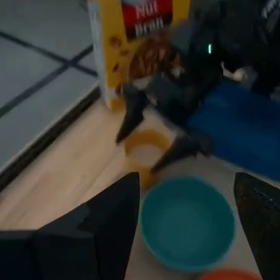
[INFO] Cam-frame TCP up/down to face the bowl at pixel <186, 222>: down
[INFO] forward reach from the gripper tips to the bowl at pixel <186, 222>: 0.271m
